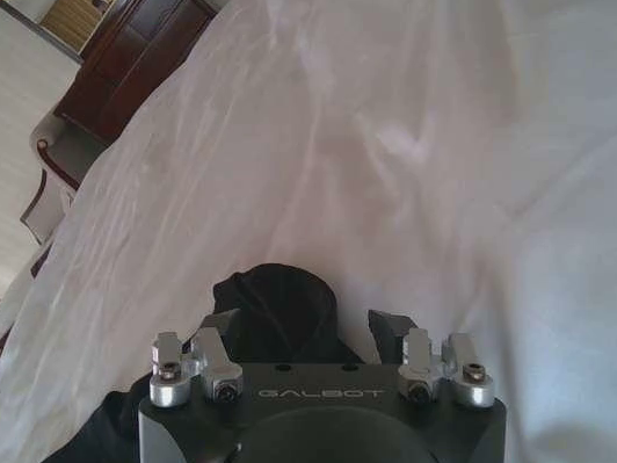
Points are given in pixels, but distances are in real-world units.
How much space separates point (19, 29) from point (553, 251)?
3.678 m

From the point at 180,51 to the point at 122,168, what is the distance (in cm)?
202.0

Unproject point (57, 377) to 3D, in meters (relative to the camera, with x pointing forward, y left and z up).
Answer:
(0.575, 0.327, -0.191)

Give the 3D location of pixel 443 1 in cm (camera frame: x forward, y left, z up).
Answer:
(34.6, -10.3, 17.5)

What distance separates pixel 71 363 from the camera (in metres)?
0.565

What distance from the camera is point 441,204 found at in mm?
252

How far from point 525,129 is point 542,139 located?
11 millimetres

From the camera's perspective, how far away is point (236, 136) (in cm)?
56.9

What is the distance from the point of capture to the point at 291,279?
1.022ft

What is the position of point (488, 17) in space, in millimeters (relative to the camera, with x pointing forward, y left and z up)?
(280, -111, 131)

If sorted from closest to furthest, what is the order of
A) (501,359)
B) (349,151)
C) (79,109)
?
(501,359), (349,151), (79,109)

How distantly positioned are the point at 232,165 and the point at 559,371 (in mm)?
417

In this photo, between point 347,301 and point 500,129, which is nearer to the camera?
point 500,129

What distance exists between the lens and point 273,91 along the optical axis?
1.844 feet

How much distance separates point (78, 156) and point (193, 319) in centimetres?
298.6

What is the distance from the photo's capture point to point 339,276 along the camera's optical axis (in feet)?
0.974

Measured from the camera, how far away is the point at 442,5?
0.345m

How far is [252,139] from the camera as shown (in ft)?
1.729

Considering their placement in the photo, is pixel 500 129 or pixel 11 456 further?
pixel 11 456

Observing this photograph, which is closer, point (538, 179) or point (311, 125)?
point (538, 179)

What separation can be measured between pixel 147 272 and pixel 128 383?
0.150 metres

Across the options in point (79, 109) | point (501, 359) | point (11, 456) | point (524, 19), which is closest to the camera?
point (501, 359)

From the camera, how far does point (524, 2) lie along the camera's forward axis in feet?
0.854
